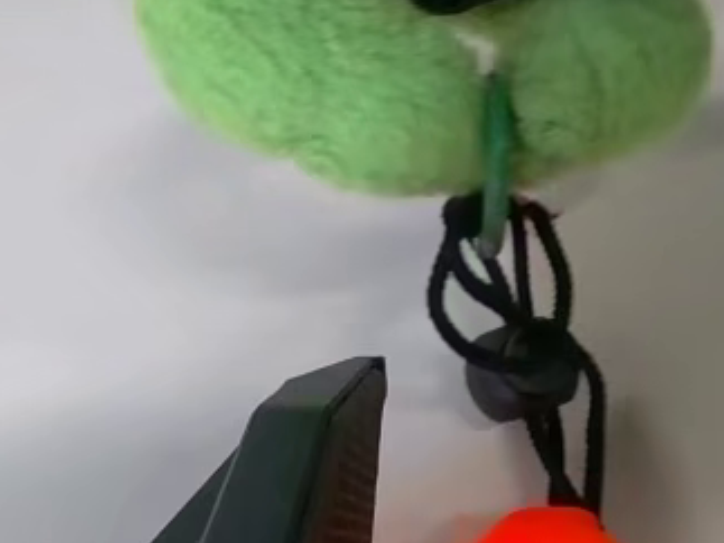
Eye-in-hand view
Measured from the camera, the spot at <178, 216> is 15.0 centimeters away.
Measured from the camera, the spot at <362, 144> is 10.1 centimeters away.
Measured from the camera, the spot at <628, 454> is 11.4 centimeters away.
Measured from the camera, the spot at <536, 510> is 11.2 centimeters away.
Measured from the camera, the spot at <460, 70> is 10.1 centimeters away.
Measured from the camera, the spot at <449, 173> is 10.3 centimeters away.
